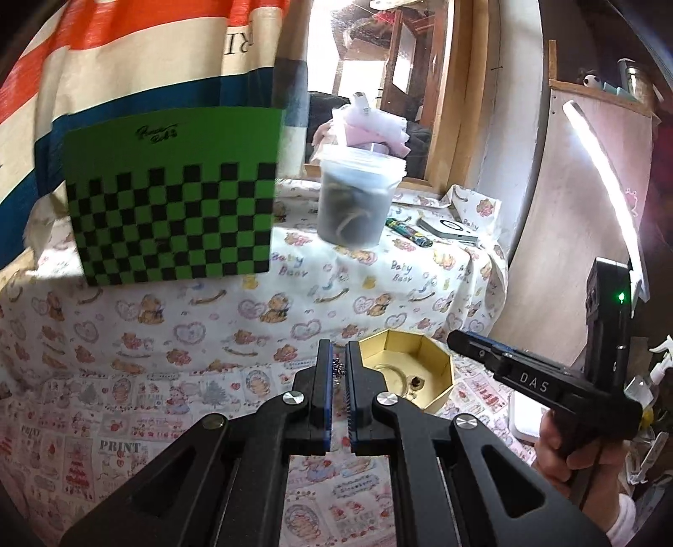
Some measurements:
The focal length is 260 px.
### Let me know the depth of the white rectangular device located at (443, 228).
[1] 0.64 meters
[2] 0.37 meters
[2] 0.37 meters

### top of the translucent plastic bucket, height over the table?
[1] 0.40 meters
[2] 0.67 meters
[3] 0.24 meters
[3] 0.24 meters

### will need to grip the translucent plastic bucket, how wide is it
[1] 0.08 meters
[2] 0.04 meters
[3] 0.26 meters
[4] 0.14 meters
[1] 0.08 meters

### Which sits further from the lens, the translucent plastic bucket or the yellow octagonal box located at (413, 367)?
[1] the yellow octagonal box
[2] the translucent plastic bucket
[1] the yellow octagonal box

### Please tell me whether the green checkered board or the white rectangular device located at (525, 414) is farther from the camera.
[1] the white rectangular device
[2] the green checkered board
[1] the white rectangular device

